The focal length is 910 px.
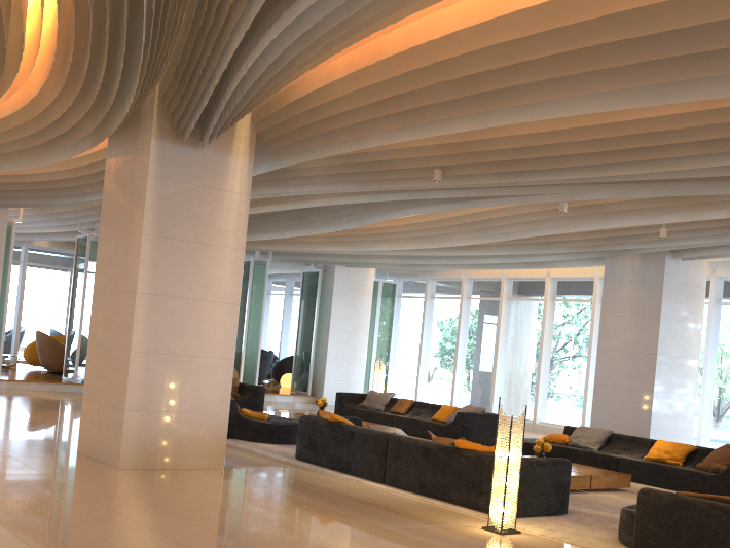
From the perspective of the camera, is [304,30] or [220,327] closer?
[304,30]

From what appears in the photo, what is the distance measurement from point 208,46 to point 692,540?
17.7ft

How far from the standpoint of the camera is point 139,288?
968cm

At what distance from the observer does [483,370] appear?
22.1m

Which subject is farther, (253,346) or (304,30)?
(253,346)

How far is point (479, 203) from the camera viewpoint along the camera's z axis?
12.1 m

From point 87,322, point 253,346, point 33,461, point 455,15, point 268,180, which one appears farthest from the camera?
point 253,346

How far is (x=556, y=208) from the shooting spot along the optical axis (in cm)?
1301

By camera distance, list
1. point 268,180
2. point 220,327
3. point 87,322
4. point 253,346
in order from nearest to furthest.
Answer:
point 220,327 → point 268,180 → point 87,322 → point 253,346

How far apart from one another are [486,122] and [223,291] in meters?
3.84

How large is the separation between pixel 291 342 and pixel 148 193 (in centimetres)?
1952

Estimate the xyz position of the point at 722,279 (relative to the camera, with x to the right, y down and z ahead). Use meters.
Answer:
(6.76, 0.10, 17.25)

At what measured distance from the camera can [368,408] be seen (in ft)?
58.9

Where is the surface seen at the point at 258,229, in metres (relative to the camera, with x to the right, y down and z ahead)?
(-2.13, -0.88, 18.37)

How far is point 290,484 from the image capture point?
9562 mm

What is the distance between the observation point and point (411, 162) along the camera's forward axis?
35.3ft

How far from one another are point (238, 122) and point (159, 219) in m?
1.47

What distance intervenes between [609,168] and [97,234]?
524 inches

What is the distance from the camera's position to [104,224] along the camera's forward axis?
10598 mm

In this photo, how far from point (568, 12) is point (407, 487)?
5.40m

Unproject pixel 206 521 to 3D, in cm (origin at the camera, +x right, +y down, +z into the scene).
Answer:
(-128, 200, 726)

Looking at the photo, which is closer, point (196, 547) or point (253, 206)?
point (196, 547)

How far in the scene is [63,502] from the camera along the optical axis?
7.52m
